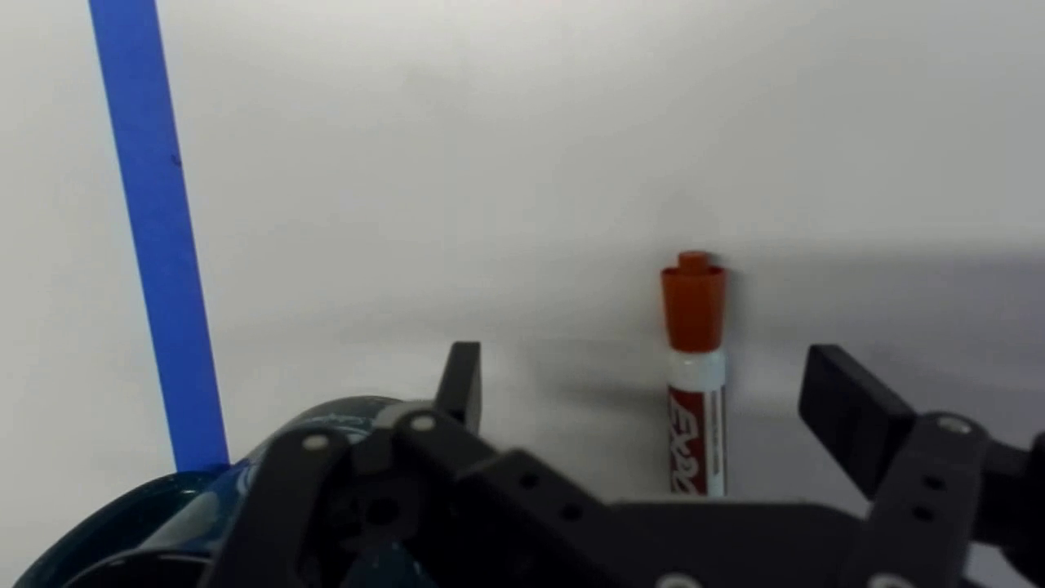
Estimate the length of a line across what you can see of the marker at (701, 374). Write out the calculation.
Actual size ~ 1.8 cm
Edges: (667, 374), (726, 374)
Apparent size = 726 - 667 = 59 px
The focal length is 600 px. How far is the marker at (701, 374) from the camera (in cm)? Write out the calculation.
Depth = focal length * actual size / apparent size = 600 * 1.8 / 59 = 18.3 cm
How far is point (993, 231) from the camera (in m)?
0.168
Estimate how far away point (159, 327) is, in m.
0.221
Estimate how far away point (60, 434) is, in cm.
24.2
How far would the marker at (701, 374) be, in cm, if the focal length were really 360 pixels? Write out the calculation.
Depth = focal length * actual size / apparent size = 360 * 1.8 / 59 = 11.0 cm
